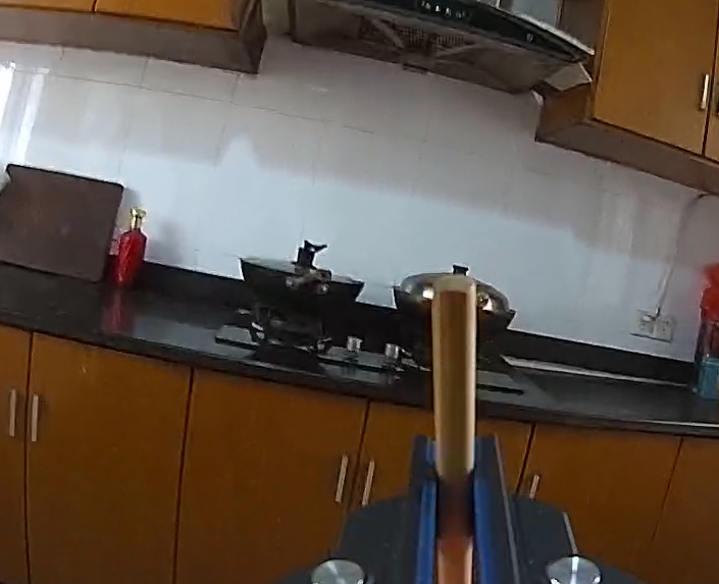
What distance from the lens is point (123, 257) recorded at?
1.698 meters

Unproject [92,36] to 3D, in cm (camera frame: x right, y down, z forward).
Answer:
(-78.4, -71.9, 157.2)

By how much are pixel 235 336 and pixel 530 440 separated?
71.0cm

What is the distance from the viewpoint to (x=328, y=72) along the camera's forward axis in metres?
1.799

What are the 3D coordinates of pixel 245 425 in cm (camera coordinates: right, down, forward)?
(-24.3, 27.6, 128.1)

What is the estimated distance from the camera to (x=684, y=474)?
1.381 metres

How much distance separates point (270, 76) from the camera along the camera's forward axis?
1.787m

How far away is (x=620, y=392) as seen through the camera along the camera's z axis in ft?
5.317

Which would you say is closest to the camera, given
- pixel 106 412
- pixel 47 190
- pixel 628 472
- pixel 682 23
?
pixel 106 412

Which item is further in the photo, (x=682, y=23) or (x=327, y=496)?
(x=682, y=23)

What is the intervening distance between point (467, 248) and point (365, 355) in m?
0.590

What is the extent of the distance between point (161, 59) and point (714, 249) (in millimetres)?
1932

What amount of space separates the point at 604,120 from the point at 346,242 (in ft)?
2.644

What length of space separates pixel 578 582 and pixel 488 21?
1509 millimetres

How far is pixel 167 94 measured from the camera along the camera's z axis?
1767mm

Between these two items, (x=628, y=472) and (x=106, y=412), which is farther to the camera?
(x=628, y=472)

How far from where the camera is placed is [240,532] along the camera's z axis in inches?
51.21

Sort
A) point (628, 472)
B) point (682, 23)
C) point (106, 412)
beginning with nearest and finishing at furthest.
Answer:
1. point (106, 412)
2. point (628, 472)
3. point (682, 23)

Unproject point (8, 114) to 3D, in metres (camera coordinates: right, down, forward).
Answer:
(-1.143, -0.559, 1.730)

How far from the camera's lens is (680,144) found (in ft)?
4.997

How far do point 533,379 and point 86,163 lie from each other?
144.9 centimetres

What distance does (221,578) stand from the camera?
4.291ft

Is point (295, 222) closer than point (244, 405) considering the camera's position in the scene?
No
